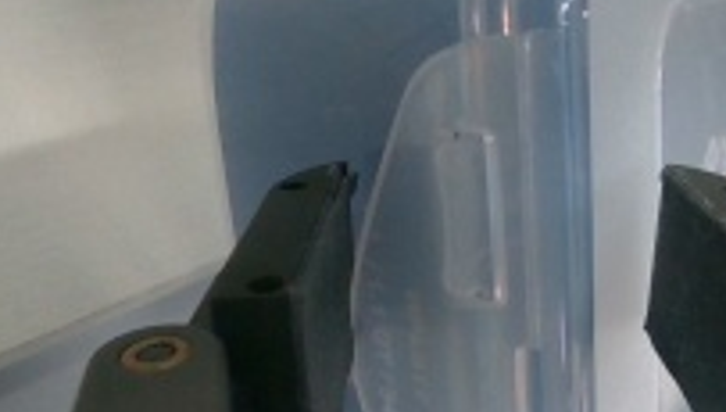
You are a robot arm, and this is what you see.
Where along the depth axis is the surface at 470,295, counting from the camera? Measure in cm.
10.4 centimetres

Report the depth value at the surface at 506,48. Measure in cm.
9.3 centimetres

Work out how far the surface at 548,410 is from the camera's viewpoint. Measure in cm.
10.1 centimetres

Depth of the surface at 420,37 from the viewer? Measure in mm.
105 millimetres

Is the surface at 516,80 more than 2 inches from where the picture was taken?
yes

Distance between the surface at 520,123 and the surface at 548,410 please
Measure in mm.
38 millimetres

